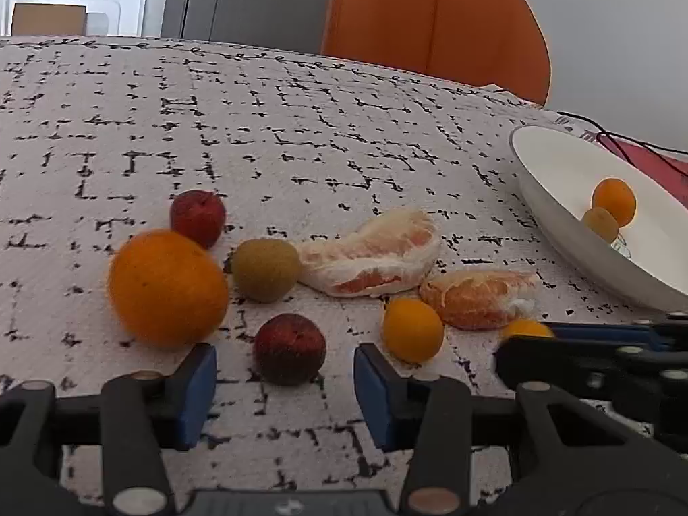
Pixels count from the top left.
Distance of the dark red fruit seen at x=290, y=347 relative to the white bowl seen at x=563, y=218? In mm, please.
Just about 186 mm.
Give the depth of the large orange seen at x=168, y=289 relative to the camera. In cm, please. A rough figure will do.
Its depth is about 15 cm.
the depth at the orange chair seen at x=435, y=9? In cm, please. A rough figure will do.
Roughly 77 cm.
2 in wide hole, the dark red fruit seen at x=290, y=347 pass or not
yes
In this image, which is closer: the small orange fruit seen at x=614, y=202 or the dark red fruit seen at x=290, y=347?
The dark red fruit is in front.
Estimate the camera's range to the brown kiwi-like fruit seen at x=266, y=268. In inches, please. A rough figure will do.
8 in.
